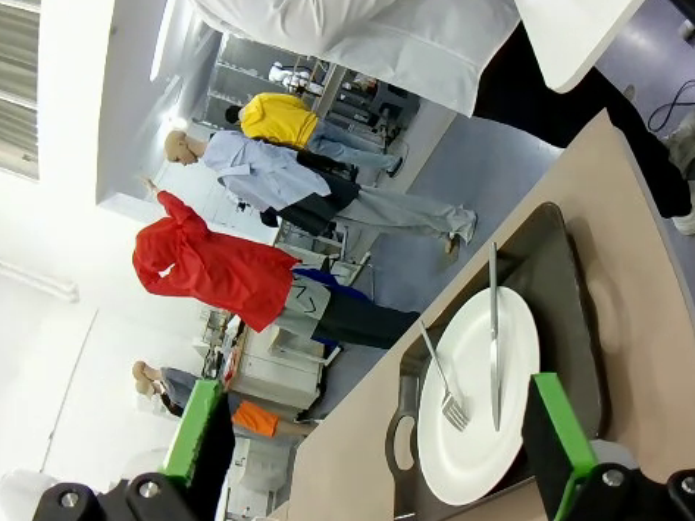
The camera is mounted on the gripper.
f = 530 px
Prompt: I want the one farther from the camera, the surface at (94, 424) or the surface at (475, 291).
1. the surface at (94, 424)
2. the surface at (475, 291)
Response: 1

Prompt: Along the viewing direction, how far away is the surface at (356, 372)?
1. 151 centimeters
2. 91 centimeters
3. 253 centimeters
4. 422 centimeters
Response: 4

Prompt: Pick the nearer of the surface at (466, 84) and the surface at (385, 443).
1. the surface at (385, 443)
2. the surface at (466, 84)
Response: 1

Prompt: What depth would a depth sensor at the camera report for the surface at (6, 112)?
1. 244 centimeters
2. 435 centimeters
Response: 2

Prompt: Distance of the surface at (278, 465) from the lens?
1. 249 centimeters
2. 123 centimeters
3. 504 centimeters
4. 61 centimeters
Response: 3

